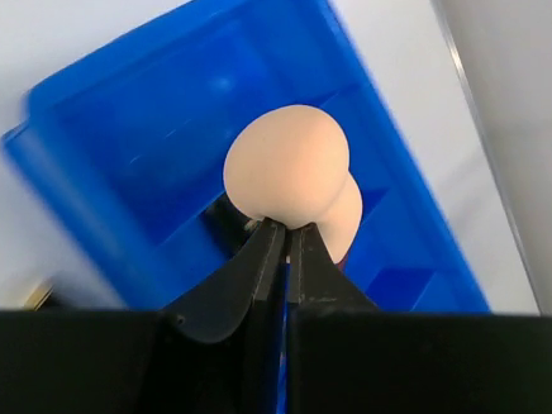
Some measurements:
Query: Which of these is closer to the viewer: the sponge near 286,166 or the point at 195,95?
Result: sponge near 286,166
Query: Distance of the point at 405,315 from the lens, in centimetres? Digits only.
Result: 3.4
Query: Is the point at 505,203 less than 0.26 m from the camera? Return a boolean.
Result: false
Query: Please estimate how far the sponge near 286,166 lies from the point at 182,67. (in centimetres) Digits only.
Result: 22.7
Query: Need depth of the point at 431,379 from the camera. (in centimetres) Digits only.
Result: 3.1
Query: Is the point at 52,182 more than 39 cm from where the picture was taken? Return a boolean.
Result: false
